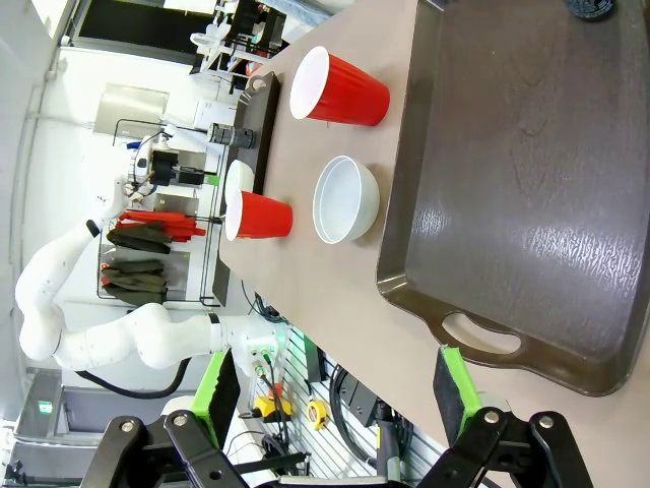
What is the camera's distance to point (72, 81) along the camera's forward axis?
3325 mm

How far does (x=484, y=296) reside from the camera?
313 mm

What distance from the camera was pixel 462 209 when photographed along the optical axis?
0.34 meters

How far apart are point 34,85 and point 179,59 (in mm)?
1855

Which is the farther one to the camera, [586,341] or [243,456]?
[243,456]

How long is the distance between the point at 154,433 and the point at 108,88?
4740 mm

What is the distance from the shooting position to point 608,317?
0.686 feet

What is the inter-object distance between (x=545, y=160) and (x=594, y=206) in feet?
0.20

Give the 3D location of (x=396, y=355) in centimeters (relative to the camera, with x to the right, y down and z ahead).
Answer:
(8.2, 12.0, 41.0)

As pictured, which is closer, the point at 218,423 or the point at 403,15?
the point at 218,423

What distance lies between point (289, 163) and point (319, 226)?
0.878ft

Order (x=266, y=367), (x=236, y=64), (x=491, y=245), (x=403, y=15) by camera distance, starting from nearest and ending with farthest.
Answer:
(x=491, y=245) → (x=403, y=15) → (x=266, y=367) → (x=236, y=64)

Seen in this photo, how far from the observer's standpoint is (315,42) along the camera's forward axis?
26.20 inches

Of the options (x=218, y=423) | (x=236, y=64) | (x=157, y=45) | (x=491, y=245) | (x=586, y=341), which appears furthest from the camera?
(x=157, y=45)

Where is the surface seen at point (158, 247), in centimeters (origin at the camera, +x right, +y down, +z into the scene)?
(-196.6, -5.2, 403.7)

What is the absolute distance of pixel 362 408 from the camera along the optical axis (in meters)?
0.67

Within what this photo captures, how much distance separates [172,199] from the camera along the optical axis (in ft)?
13.35

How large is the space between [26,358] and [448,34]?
17.514 feet

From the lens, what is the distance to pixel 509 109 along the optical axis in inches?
11.55

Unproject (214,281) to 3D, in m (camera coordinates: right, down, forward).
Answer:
(-1.382, 0.362, 4.433)

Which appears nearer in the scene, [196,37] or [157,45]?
[196,37]

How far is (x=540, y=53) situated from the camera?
0.849 ft

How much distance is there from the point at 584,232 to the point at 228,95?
4304 mm
